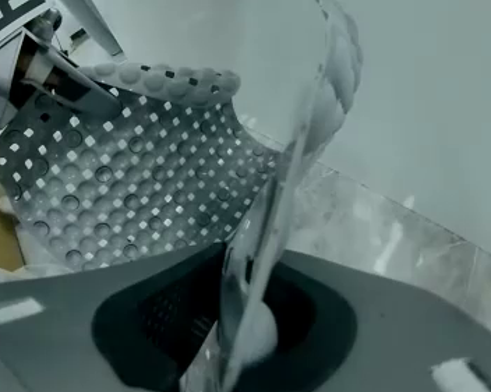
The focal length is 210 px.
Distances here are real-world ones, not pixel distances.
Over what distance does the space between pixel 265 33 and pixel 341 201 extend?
0.35 metres

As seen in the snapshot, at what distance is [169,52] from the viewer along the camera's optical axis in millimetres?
488

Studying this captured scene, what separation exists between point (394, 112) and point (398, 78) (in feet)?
0.18

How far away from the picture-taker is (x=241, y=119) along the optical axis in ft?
1.72

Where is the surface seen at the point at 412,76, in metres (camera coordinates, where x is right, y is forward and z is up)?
(0.226, 0.207, 0.144)

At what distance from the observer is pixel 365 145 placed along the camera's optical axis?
0.34m

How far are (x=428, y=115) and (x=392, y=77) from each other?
0.08 metres

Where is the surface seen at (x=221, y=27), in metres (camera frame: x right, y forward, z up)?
(-0.047, 0.326, 0.330)

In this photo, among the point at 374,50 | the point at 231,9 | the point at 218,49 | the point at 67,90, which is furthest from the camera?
the point at 218,49

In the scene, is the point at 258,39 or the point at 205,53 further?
the point at 205,53

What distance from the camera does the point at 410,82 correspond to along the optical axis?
0.707 feet

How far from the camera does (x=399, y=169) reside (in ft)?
1.08

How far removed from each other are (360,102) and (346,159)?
131 millimetres

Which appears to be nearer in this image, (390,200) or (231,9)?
(231,9)

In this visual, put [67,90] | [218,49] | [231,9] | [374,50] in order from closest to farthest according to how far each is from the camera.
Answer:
[67,90] < [374,50] < [231,9] < [218,49]

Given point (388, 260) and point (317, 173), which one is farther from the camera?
point (317, 173)

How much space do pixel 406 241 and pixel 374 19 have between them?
0.37 meters

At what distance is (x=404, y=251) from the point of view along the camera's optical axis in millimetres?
343

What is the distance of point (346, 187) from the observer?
416 millimetres

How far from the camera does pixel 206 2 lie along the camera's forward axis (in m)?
0.29

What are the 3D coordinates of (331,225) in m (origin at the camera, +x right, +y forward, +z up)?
(0.161, 0.393, -0.059)

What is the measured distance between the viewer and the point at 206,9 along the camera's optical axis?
305 mm

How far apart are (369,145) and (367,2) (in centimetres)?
23.5
